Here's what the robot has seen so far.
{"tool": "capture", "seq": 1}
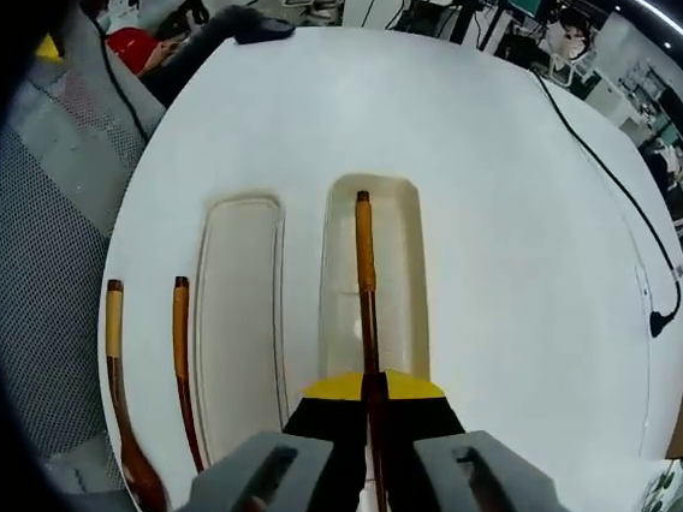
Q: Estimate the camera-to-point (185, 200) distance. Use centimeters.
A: 16.0
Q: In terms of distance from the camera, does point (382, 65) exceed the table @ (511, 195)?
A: Yes
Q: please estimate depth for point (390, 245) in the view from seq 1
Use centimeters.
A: 14.5
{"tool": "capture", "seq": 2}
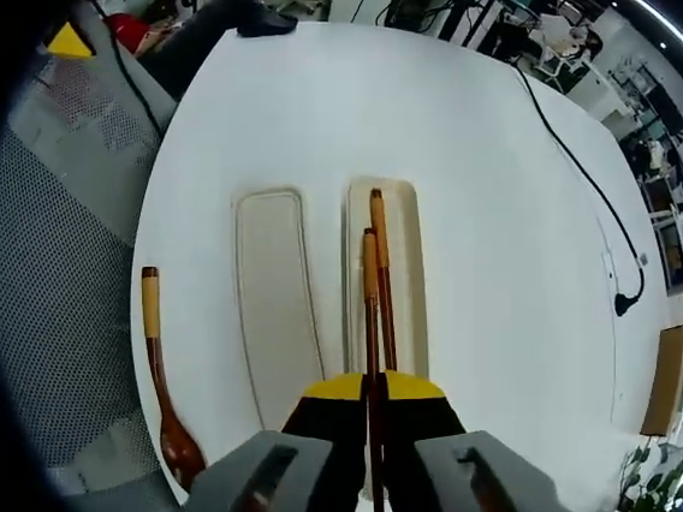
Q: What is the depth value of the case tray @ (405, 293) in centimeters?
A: 17.6
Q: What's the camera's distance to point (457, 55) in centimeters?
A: 31.9
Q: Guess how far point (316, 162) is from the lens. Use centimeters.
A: 20.8
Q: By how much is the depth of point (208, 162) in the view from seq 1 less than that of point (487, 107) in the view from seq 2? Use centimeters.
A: 10.0
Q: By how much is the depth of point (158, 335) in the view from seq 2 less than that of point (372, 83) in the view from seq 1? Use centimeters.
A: 7.1
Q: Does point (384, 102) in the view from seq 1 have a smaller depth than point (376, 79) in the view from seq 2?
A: Yes
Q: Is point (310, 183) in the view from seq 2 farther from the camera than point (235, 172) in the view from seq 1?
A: Yes
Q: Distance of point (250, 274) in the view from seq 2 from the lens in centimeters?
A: 17.4
